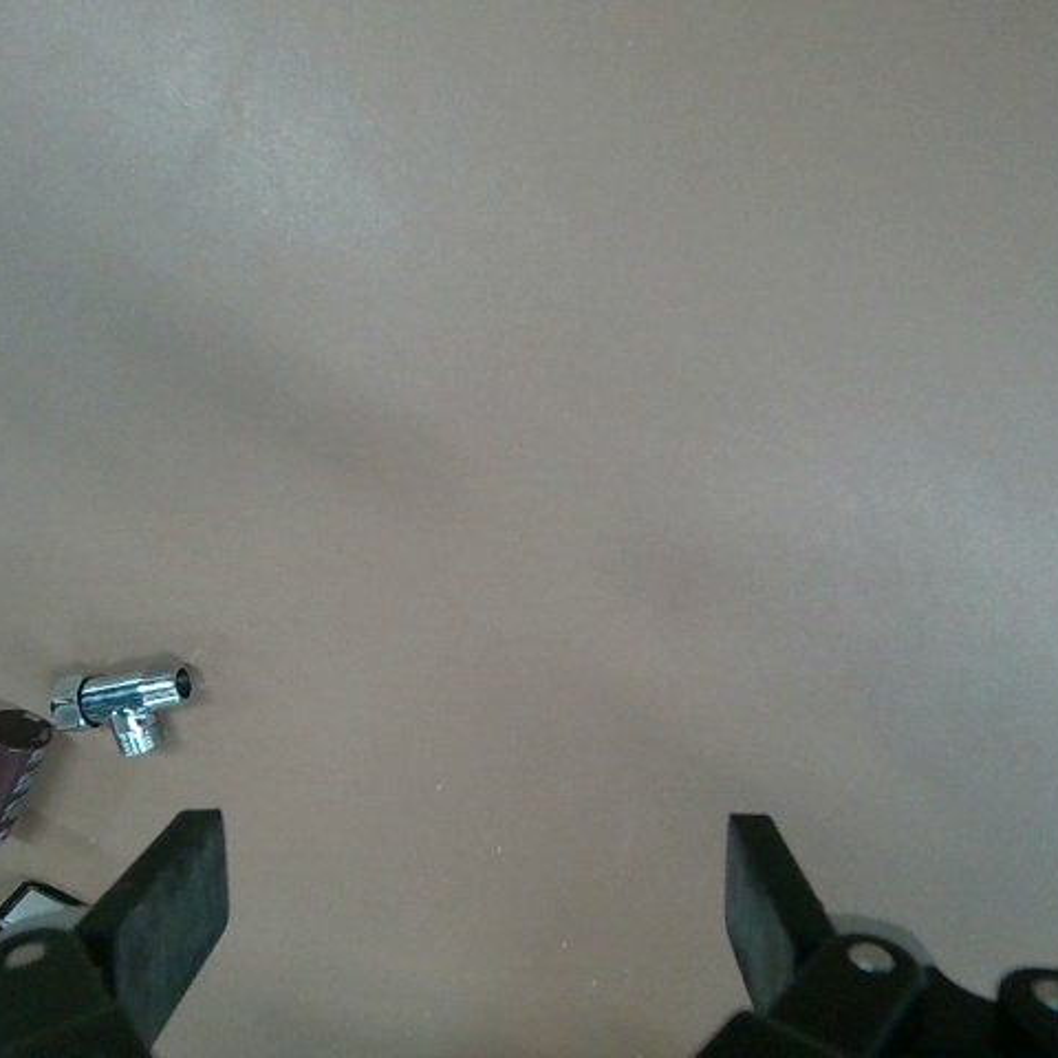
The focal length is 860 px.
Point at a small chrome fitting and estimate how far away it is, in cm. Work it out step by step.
Pixel: (128, 699)
Edge pixels: (120, 675), (127, 754)
Apparent size = sqrt((127 - 120)^2 + (754 - 675)^2) = 79 px
Physical size ≈ 3.7 cm
Depth = focal length * physical size / apparent size = 860 * 3.7 / 79 = 40.3 cm
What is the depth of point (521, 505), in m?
0.37
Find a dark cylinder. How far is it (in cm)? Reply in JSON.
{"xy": [9, 743], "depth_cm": 38.5}
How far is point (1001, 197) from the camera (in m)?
0.34
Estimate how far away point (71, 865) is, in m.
0.42
